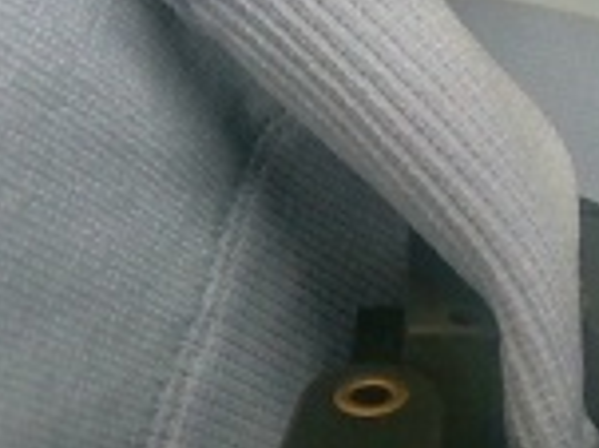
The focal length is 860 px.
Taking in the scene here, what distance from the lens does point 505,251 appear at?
0.085m

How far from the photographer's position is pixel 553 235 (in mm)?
88

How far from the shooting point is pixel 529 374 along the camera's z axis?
0.265ft

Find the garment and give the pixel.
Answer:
(378,57)

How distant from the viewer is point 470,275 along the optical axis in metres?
0.087

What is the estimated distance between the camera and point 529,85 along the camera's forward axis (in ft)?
0.476

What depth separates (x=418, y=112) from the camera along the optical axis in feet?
0.284

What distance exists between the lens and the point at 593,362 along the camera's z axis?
8.1 cm
